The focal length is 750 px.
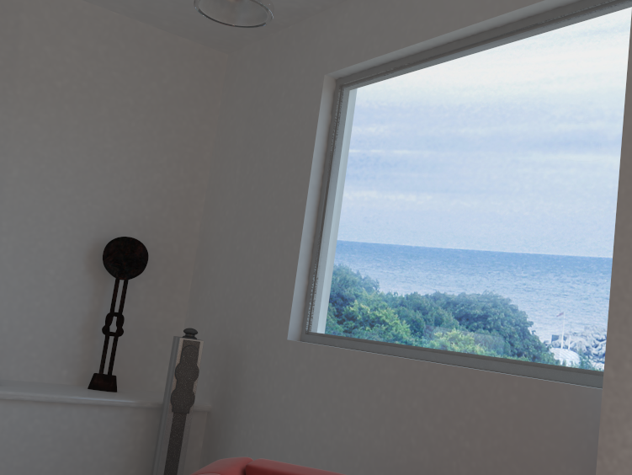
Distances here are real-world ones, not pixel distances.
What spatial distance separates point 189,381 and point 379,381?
1.55 meters

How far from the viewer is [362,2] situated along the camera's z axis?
487 cm

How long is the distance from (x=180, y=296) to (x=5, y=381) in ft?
4.79

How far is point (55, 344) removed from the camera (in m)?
5.45

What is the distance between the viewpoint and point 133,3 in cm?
555

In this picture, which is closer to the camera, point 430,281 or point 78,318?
point 430,281

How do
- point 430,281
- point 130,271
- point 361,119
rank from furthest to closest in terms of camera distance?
point 130,271
point 361,119
point 430,281

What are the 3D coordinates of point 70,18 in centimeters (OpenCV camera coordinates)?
(-185, -165, 556)

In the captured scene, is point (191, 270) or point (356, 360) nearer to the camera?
point (356, 360)

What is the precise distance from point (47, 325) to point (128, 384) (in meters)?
0.78

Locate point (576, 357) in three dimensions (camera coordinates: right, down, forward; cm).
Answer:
(113, 52, 327)

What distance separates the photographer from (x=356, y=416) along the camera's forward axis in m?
4.16

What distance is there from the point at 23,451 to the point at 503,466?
3041 millimetres

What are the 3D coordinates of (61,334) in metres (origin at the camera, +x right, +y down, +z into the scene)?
(-1.87, 0.71, 5.47)

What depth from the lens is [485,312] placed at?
3.72 meters

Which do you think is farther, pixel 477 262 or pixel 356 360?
pixel 356 360

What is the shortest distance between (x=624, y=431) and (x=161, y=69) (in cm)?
454

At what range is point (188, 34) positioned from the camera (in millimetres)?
6008

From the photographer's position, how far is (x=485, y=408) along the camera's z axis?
11.3 ft

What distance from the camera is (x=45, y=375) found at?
5405 millimetres

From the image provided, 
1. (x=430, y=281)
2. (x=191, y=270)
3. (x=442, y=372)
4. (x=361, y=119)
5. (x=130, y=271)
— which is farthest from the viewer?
(x=191, y=270)

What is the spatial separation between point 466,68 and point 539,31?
492 mm

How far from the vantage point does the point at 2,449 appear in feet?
15.3
